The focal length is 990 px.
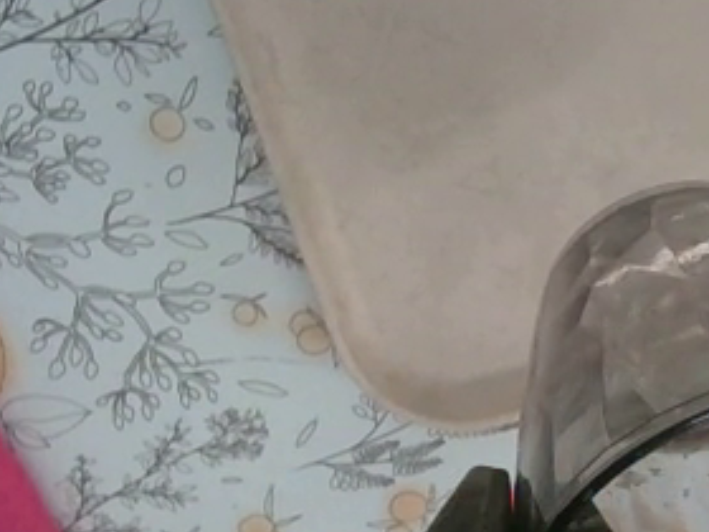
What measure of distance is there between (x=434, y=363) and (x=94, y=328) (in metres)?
0.097

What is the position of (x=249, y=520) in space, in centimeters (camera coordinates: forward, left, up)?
(30.9, 3.2, -7.9)

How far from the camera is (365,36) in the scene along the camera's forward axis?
26.1 centimetres

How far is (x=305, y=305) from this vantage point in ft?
0.940

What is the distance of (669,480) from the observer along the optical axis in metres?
0.145

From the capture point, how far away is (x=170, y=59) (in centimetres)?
27.2

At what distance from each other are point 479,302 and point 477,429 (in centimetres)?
3.9

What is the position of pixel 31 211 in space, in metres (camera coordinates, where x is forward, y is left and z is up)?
(0.288, 0.086, 0.014)

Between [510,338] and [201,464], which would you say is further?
[201,464]

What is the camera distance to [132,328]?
295mm

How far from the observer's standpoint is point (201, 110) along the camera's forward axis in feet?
0.901

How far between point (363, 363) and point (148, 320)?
2.45 inches

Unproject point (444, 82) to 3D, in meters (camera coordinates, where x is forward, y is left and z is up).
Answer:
(0.261, -0.024, 0.047)

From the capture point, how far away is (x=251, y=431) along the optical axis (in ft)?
0.985

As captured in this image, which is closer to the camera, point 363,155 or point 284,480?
point 363,155

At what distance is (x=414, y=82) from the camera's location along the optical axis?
26.2cm

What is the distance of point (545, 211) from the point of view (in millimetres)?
267

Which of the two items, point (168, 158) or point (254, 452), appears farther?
point (254, 452)

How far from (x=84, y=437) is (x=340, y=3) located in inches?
5.78

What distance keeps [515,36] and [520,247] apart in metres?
0.055
